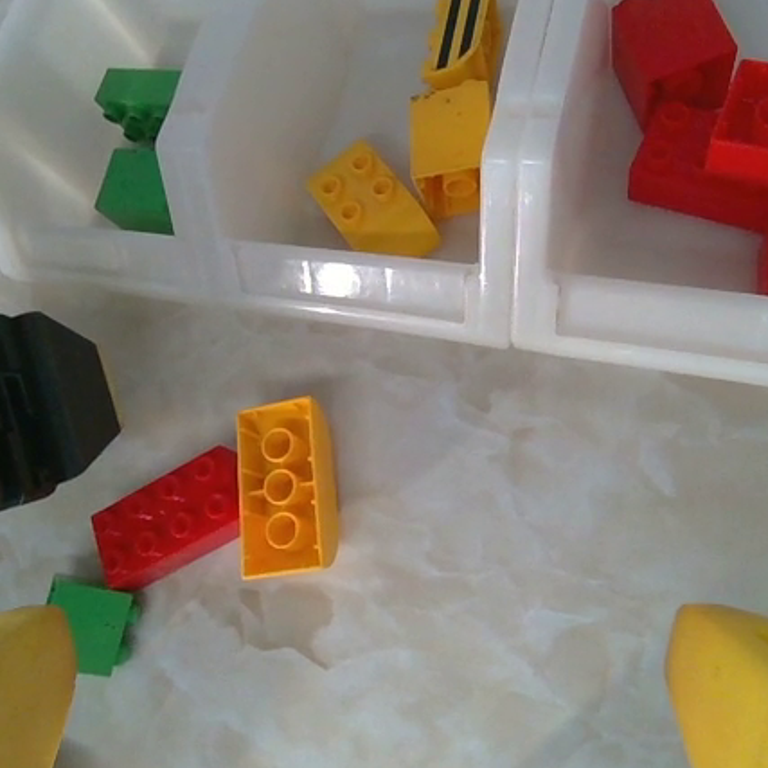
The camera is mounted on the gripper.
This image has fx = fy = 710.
Centering the tool tip on the white translucent three-compartment plastic tray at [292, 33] calls for a sideways translation of 3.0 centimetres to the left.
To be level with the white translucent three-compartment plastic tray, the gripper must still advance 25.0 centimetres.
From the hand camera's perspective, the white translucent three-compartment plastic tray is offset from the gripper centerline by 7.3 centimetres up.
